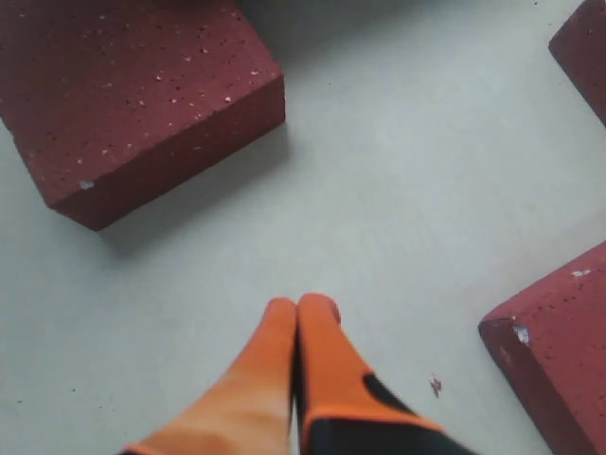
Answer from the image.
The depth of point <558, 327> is 187 mm.
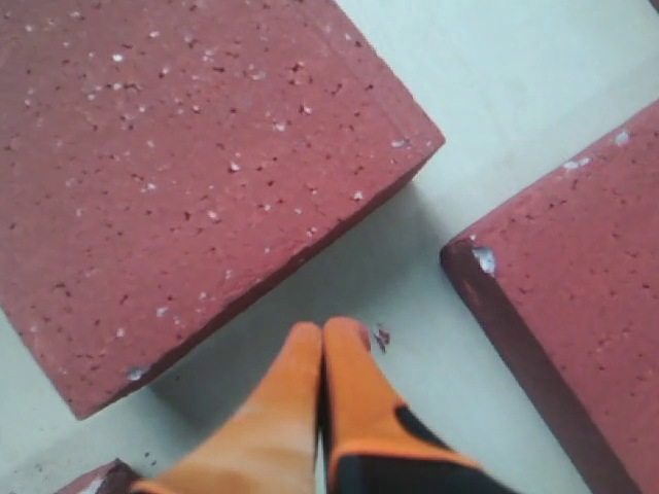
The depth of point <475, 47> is 193 mm.
